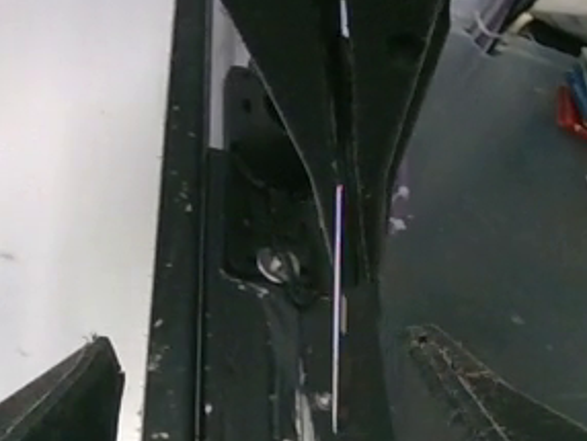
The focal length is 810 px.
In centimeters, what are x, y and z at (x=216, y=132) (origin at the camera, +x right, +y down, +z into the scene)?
(-5.7, -6.5, 60.0)

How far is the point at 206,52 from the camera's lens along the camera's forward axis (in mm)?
651

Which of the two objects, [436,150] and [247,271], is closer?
[247,271]

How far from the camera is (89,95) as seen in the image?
56.9cm

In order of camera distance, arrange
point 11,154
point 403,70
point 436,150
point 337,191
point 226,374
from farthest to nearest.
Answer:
point 436,150 > point 11,154 > point 226,374 > point 337,191 > point 403,70

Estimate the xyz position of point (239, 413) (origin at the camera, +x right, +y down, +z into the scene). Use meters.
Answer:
(-0.032, 0.112, 0.464)

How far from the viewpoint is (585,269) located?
0.679 meters

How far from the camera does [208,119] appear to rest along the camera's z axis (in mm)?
603

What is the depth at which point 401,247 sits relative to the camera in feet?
1.979

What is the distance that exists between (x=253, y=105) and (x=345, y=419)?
0.244 m

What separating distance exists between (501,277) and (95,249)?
317 millimetres

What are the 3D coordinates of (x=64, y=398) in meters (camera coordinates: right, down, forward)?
(-0.032, 0.025, 0.111)

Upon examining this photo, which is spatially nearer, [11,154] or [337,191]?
[337,191]

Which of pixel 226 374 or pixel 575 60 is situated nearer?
pixel 226 374

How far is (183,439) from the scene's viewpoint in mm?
440

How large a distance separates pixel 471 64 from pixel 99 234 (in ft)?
1.509

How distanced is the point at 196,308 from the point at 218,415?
7.0 centimetres

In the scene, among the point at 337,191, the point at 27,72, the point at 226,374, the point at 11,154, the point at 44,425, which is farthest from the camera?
the point at 27,72

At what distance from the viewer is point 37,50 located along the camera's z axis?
1.887ft

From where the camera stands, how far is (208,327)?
49.2cm

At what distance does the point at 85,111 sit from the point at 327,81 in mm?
413

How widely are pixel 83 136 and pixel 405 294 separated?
0.249m

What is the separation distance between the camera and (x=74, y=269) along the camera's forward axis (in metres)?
0.477
